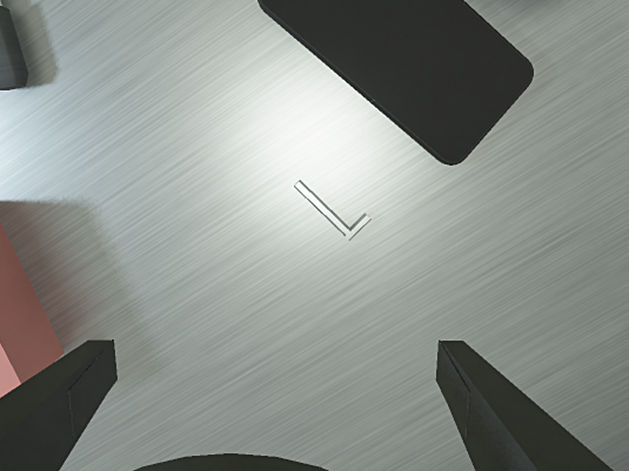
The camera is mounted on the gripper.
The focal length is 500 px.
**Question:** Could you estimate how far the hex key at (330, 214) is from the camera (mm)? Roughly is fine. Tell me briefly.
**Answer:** The hex key at (330, 214) sits about 279 millimetres away.

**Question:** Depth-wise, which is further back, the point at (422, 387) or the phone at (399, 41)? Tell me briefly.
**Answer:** That's the point at (422, 387).

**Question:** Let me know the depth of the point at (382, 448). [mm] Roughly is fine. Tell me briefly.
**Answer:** The depth is 318 millimetres.

